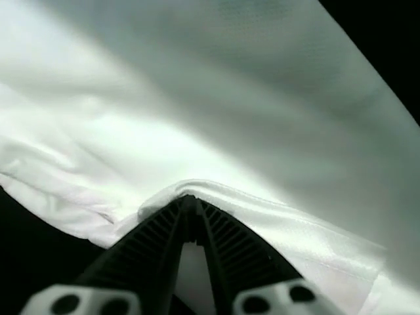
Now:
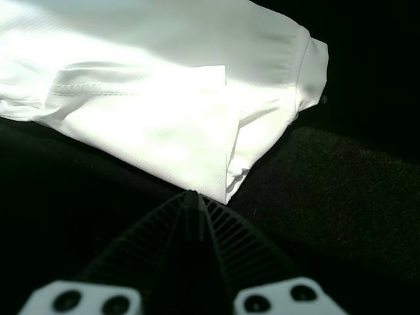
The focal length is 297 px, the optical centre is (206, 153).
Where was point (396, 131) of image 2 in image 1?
out of view
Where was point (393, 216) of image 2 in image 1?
out of view
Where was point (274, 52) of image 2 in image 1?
out of view
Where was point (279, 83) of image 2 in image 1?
out of view
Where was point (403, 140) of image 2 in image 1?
out of view
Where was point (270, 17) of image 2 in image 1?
out of view
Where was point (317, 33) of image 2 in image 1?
out of view
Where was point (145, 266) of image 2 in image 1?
on the gripper
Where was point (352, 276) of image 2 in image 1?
out of view
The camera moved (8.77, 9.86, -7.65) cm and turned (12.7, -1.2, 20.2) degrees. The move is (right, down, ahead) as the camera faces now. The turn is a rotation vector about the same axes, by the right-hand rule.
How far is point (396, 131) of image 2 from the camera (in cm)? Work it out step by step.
Same point in image 1: out of view, so can't triangulate
Estimated depth ≈ 22.2 cm
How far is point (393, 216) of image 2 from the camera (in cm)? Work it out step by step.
Same point in image 1: out of view, so can't triangulate
Estimated depth ≈ 22.5 cm
